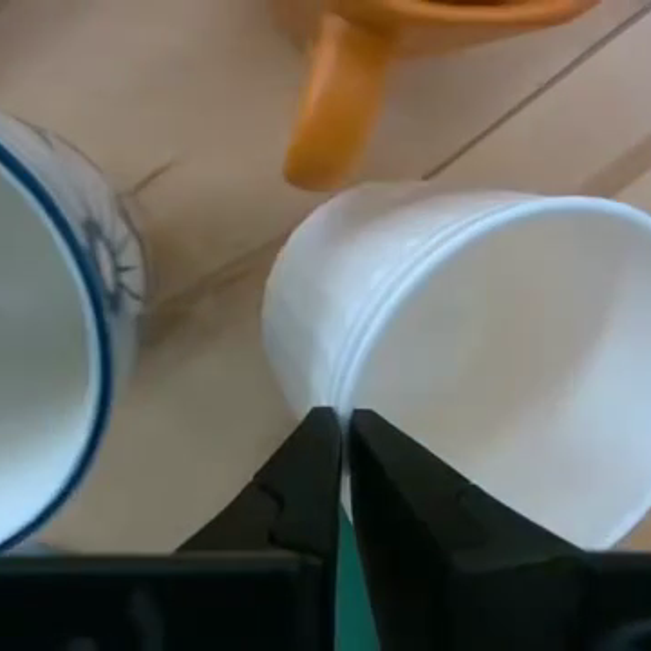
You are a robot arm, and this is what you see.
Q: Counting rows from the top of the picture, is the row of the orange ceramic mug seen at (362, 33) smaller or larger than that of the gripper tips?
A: smaller
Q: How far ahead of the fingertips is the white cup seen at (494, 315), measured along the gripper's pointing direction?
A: about 6.5 centimetres
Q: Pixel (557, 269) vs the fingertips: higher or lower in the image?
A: higher
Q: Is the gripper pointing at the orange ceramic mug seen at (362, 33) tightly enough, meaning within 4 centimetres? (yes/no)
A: no
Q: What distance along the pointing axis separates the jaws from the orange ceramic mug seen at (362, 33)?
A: about 1.6 centimetres
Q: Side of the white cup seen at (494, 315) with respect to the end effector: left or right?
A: right
